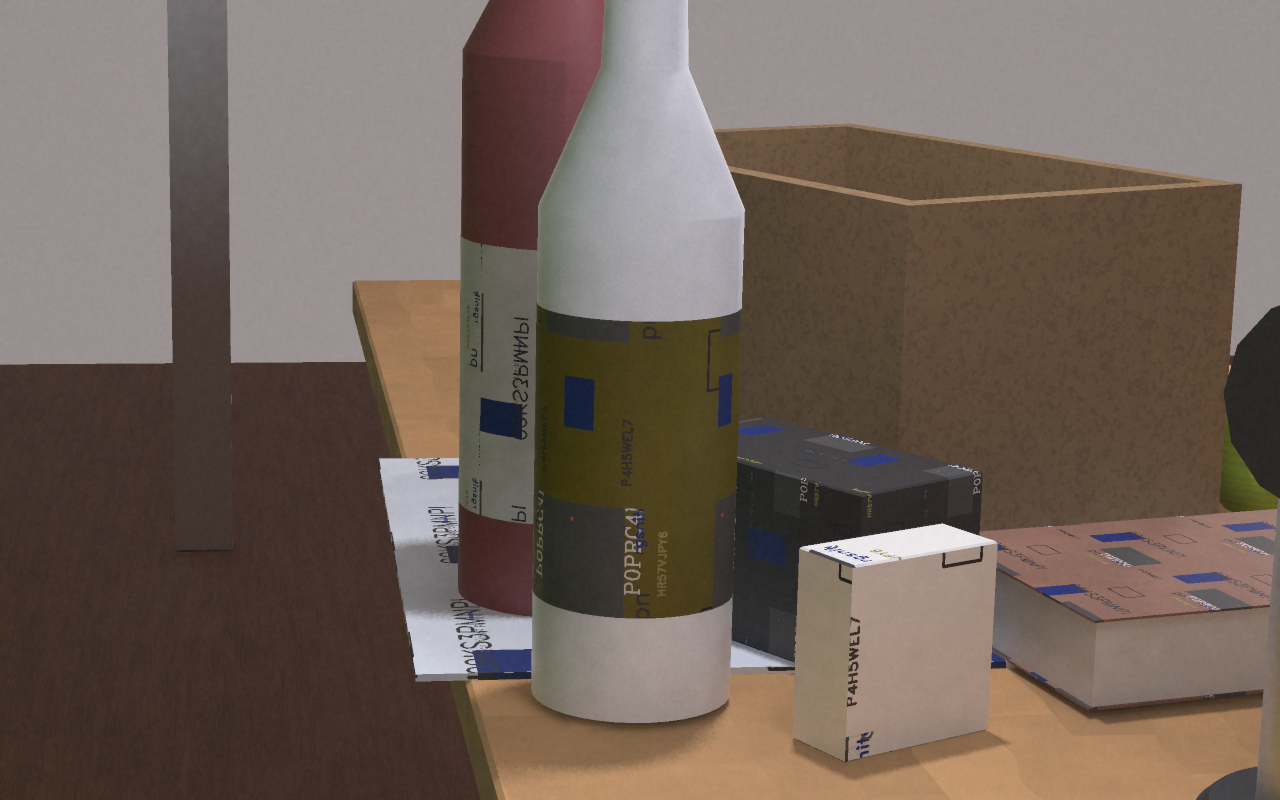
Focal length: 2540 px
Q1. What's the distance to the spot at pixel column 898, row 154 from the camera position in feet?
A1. 4.5 feet.

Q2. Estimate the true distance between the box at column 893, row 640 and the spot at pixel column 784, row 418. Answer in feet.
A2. 0.9 feet.

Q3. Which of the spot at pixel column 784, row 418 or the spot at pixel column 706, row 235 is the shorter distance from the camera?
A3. The spot at pixel column 706, row 235.

